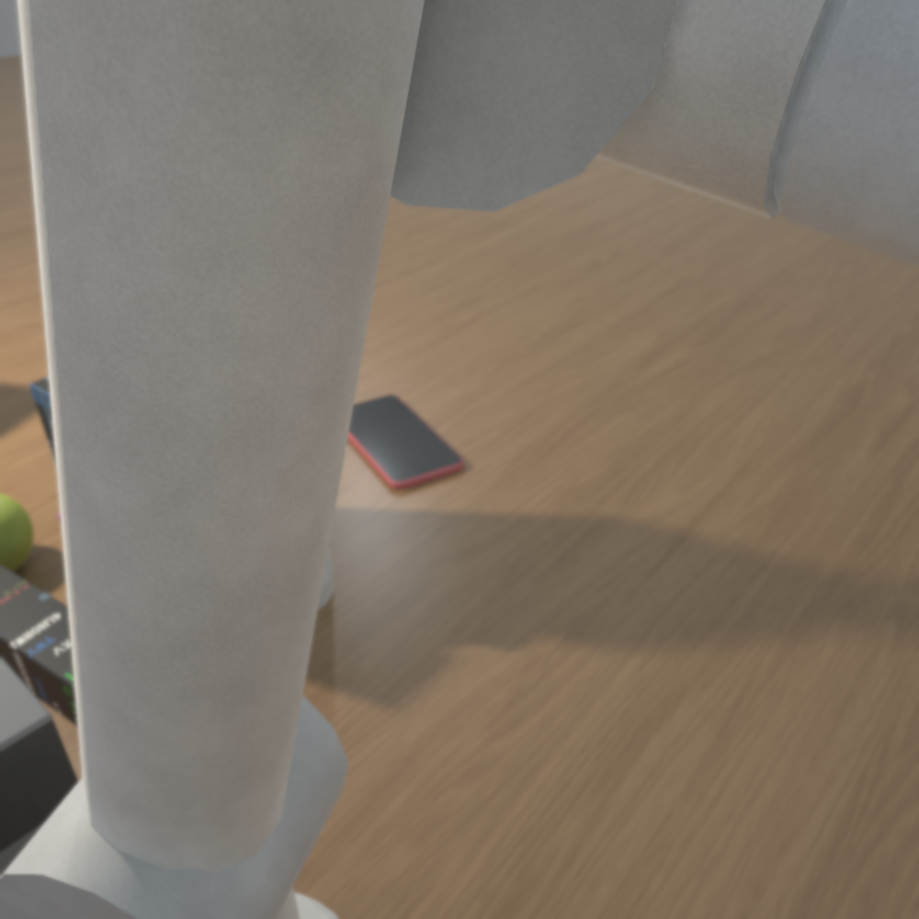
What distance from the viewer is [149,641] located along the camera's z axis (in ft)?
0.61

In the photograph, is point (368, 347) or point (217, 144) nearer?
point (217, 144)

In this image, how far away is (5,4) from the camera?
2985 millimetres

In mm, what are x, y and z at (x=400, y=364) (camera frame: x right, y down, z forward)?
(-64, -103, 929)

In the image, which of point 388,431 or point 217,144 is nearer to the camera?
point 217,144

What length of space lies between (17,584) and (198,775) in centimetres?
41.6

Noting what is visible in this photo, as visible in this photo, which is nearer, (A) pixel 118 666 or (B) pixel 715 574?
(A) pixel 118 666

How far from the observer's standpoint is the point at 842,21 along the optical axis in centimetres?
12.5

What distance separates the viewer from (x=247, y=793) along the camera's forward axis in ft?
0.77

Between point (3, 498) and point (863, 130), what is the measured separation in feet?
2.11

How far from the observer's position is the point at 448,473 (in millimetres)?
743

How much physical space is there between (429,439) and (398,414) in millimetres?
58

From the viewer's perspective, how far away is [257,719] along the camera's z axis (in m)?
0.21

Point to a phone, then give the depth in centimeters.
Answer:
[400,443], 77.5 centimeters

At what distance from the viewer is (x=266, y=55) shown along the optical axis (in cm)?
11.5

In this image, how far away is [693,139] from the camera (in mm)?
147

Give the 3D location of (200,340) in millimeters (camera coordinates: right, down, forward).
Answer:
(-42, -19, 140)

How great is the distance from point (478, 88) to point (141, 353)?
0.244 feet
